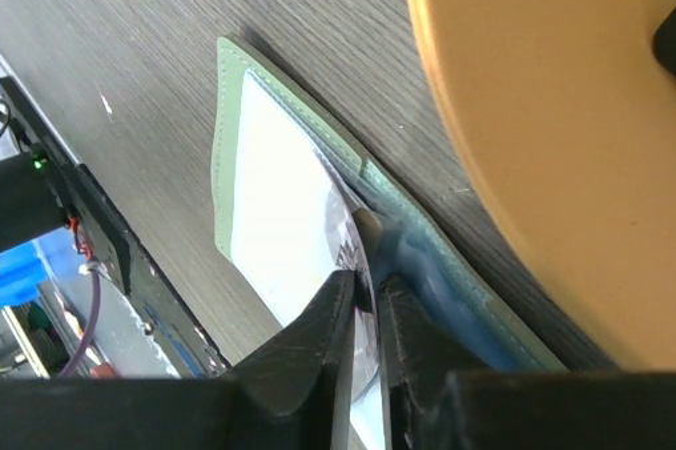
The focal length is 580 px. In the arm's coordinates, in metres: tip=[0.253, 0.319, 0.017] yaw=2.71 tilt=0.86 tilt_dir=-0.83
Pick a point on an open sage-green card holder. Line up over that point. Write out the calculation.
Open sage-green card holder: pixel (228, 140)
Going straight down, the gripper lands at: (372, 278)
Gap right in the image ≈ -0.067 m
Gap up in the image ≈ 0.016 m
Image right, in the arm's axes = (cos(yaw), sin(yaw)) = (cos(2.71), sin(2.71)) = (-0.908, 0.418)
Image up, in the arm's axes = (-sin(yaw), cos(yaw)) = (-0.418, -0.908)
Move = gap right × image right + gap up × image up = -0.067 × (-0.908, 0.418) + 0.016 × (-0.418, -0.908) = (0.054, -0.043) m
New position = tip + move = (0.253, 0.319) + (0.054, -0.043) = (0.307, 0.276) m
Length of the move = √(0.054² + (-0.043)²) = 0.069 m
Lined up to begin with (within 0.02 m)? 0.069 ≥ 0.02, so no
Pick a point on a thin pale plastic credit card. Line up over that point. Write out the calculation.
Thin pale plastic credit card: pixel (347, 236)
Going straight down, the gripper lands at: (372, 278)
Gap right in the image ≈ -0.006 m
Gap up in the image ≈ 0.011 m
Image right, in the arm's axes = (cos(yaw), sin(yaw)) = (cos(2.71), sin(2.71)) = (-0.908, 0.418)
Image up, in the arm's axes = (-sin(yaw), cos(yaw)) = (-0.418, -0.908)
Move = gap right × image right + gap up × image up = -0.006 × (-0.908, 0.418) + 0.011 × (-0.418, -0.908) = (0.001, -0.012) m
New position = tip + move = (0.253, 0.319) + (0.001, -0.012) = (0.254, 0.307) m
Length of the move = √(0.001² + (-0.012)²) = 0.012 m
Lined up to begin with (within 0.02 m)? 0.012 < 0.02, so yes
